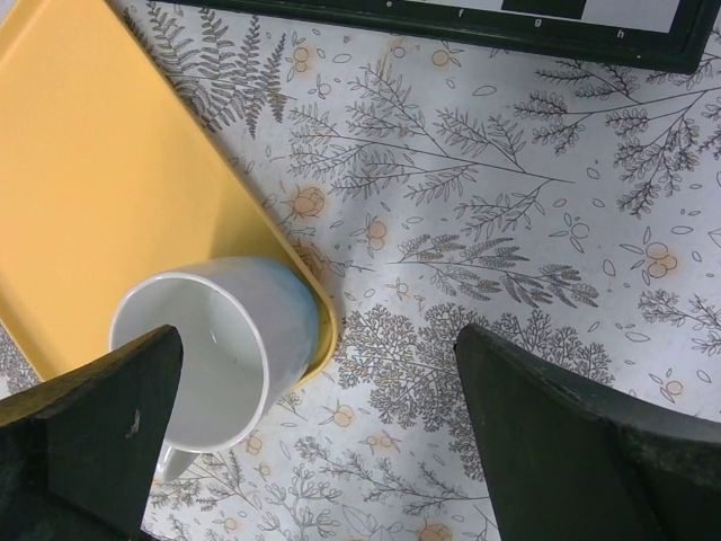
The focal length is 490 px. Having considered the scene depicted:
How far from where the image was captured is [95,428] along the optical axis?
8.8 centimetres

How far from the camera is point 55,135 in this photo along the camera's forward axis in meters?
0.319

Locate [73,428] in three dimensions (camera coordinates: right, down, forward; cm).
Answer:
(-5.0, 2.8, 8.0)

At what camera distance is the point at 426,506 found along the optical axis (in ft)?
0.993

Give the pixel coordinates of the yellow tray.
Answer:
(64,170)

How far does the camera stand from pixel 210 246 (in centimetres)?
30.6

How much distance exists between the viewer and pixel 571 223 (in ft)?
0.855

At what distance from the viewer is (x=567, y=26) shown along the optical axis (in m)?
0.230

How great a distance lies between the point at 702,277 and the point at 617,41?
0.398 feet

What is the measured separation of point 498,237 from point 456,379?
0.278ft

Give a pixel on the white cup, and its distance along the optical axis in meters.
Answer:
[206,348], 0.300 meters

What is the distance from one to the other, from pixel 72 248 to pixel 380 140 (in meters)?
0.230

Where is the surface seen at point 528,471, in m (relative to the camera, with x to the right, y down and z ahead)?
(0.034, 0.041, 0.102)

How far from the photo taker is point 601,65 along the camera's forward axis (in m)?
0.247

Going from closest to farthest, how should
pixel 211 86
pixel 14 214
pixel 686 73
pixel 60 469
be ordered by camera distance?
1. pixel 60 469
2. pixel 686 73
3. pixel 211 86
4. pixel 14 214

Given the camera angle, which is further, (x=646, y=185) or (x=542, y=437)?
(x=646, y=185)

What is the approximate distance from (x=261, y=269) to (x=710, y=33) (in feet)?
0.745

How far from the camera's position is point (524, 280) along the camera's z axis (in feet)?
0.885

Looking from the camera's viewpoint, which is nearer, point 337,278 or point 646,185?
point 646,185
